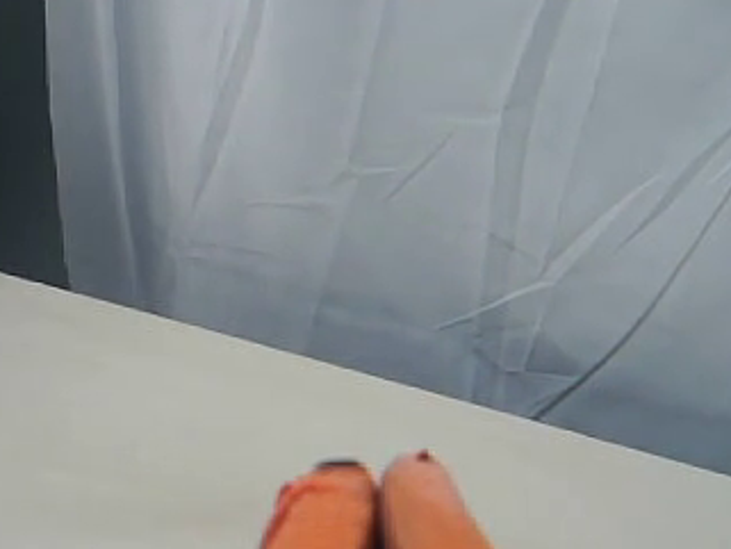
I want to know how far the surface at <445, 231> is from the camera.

Approximately 77.3 centimeters.

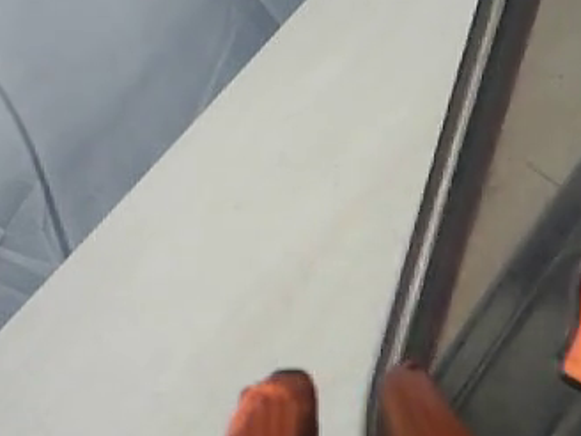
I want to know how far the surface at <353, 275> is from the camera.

Approximately 40.1 centimeters.

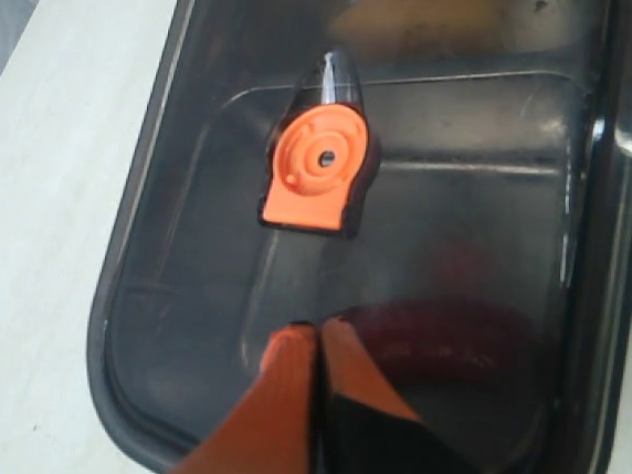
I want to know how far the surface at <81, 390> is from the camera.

Approximately 25.9 centimeters.

